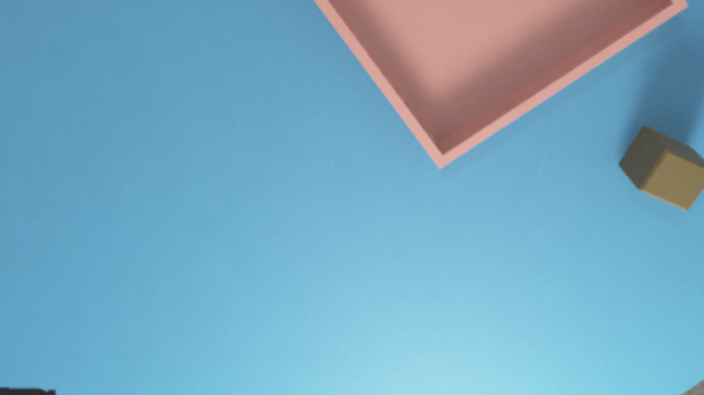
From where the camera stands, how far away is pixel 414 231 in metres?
0.463

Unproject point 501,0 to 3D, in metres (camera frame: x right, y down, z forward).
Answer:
(0.075, -0.099, 0.404)

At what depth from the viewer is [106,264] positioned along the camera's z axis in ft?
1.534

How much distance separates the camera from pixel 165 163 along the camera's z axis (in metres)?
0.441

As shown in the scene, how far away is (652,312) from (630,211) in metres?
0.073

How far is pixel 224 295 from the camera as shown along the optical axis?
1.571 ft

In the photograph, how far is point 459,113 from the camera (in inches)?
16.91

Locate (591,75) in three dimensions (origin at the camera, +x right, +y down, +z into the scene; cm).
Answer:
(12.6, -6.4, 42.5)

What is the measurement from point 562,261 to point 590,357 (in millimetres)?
74

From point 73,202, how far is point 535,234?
26.4 cm

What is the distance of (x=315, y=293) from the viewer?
48.0cm

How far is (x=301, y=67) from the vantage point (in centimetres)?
41.9

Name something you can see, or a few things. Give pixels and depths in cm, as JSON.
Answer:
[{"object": "block", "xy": [666, 168], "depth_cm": 41.0}]

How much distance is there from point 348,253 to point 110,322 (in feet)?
0.498

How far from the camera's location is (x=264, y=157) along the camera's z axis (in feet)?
1.446
